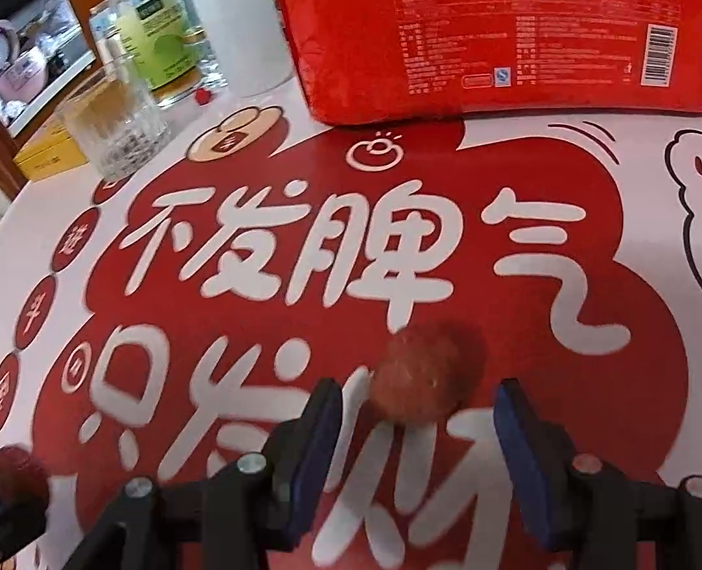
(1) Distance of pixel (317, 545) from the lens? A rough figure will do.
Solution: 113 mm
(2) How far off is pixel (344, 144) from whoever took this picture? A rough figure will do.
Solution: 230 mm
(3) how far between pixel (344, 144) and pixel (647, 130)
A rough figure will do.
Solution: 192 mm
